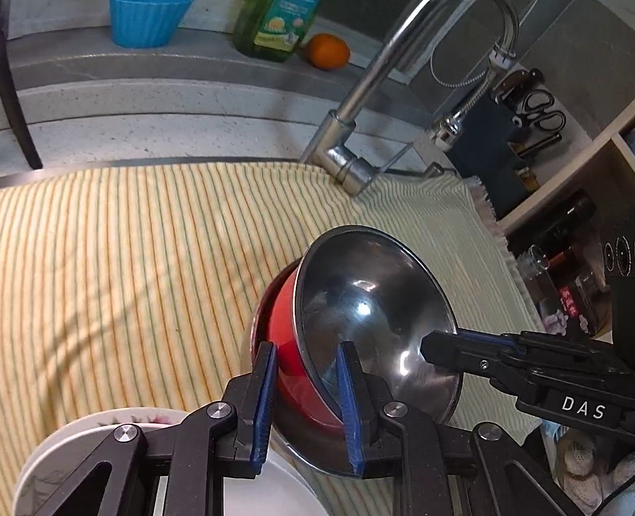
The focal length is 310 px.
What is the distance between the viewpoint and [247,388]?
0.293 feet

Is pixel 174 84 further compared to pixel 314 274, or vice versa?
pixel 174 84

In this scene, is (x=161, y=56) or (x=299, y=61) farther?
(x=299, y=61)

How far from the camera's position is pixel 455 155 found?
591mm

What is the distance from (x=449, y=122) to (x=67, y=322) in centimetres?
49.3

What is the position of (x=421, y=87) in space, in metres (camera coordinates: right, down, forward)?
(0.234, -0.382, 0.596)

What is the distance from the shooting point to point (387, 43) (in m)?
0.246

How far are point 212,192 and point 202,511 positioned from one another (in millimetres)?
270

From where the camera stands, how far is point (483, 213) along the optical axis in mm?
511

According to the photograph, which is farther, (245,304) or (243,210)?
(243,210)

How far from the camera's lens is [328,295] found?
16.1cm

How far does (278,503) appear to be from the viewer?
0.444 ft

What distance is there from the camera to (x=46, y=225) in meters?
0.179

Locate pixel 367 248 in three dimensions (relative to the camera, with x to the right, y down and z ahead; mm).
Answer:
(27, -5, 168)

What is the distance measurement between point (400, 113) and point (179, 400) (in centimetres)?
59.4

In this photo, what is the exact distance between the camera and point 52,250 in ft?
0.566

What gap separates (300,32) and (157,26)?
0.193 meters
